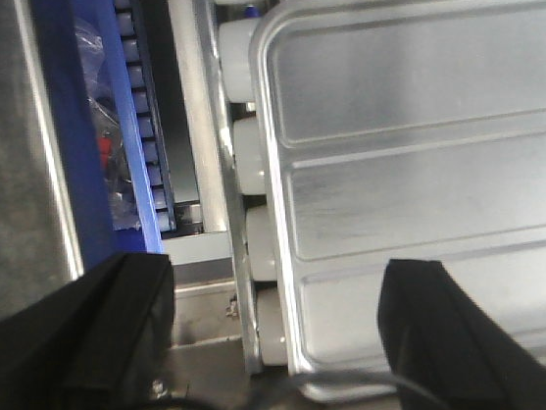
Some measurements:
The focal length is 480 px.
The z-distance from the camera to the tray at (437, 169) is 6.5in.
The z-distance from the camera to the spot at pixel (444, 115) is 6.3in.
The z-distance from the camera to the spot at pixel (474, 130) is 6.4in.
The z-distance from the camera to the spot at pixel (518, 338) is 6.9in.
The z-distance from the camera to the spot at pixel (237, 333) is 8.7in.
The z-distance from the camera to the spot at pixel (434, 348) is 3.3in.
